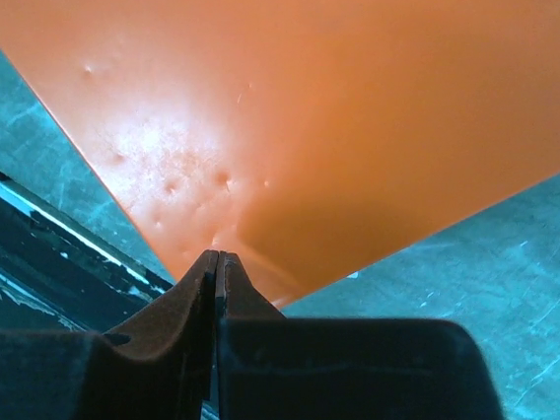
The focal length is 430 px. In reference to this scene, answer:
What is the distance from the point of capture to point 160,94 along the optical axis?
0.148 meters

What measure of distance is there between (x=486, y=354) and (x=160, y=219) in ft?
0.636

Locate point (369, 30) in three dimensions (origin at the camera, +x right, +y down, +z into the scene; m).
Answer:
(0.027, -0.055, 0.133)

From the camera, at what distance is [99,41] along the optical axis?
144 mm

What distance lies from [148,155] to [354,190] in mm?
76

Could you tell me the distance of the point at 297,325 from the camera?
3.4 cm

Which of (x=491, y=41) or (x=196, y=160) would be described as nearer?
(x=491, y=41)

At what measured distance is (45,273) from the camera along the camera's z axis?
26.8 cm

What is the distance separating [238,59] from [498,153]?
88mm

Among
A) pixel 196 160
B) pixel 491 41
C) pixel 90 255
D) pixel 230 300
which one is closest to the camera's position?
pixel 230 300

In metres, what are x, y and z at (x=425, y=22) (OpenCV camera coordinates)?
(0.043, -0.056, 0.131)

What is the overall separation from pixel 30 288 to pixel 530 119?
290 millimetres

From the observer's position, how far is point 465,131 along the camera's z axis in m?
0.140

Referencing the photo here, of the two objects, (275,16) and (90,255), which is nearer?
(275,16)

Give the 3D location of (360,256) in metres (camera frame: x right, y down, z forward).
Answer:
(0.028, 0.017, 0.157)

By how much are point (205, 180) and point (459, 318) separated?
0.165 m

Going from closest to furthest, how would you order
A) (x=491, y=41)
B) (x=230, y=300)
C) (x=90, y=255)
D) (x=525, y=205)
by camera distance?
(x=230, y=300)
(x=491, y=41)
(x=525, y=205)
(x=90, y=255)

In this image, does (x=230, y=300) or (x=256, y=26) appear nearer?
(x=230, y=300)

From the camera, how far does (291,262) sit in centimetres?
16.2

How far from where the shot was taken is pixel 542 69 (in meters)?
0.133

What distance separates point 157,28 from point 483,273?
0.637ft

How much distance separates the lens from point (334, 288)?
244 mm

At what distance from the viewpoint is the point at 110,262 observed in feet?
0.849
